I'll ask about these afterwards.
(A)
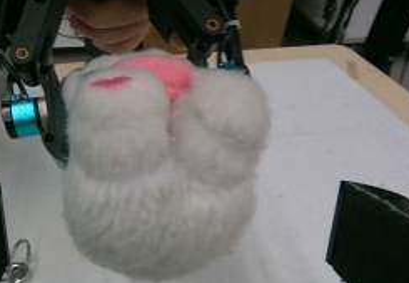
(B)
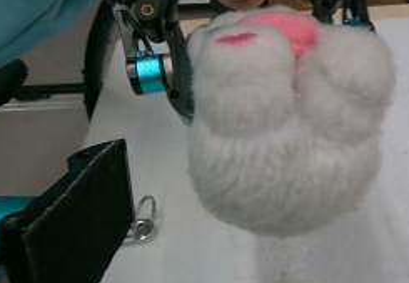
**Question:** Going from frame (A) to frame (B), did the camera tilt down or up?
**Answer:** Down.

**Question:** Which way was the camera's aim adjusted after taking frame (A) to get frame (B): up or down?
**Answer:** Down.

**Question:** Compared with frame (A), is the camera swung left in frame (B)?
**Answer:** Yes.

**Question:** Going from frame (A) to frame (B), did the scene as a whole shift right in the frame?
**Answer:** Yes.

